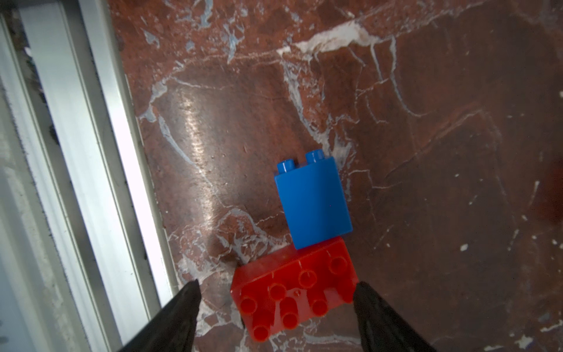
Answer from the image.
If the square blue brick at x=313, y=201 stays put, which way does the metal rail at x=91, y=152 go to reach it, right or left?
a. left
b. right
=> b.
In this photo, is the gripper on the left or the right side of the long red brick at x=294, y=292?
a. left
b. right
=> a.
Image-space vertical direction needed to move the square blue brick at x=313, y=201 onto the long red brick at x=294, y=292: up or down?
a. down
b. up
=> a.
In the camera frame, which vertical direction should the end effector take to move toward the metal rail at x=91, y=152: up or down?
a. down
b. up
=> b.
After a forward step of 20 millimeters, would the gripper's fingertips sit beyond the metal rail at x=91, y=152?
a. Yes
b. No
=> b.
